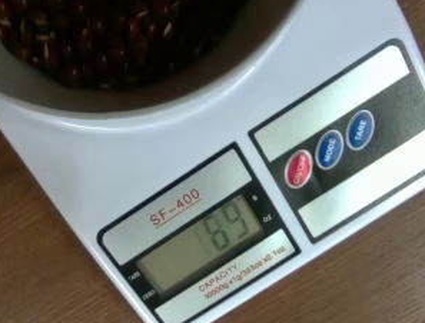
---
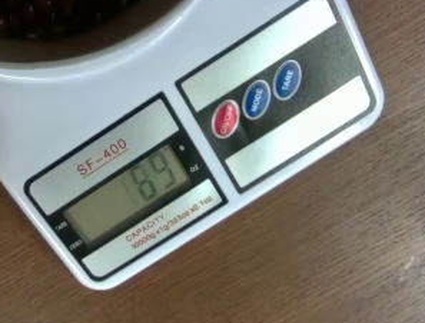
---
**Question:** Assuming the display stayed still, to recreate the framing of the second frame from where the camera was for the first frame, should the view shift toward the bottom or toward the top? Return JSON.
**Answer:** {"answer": "toward the bottom"}

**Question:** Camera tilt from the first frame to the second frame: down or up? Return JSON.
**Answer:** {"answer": "down"}

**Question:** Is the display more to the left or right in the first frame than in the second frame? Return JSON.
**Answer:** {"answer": "right"}

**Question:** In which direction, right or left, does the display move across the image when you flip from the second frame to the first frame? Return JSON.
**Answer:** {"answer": "right"}

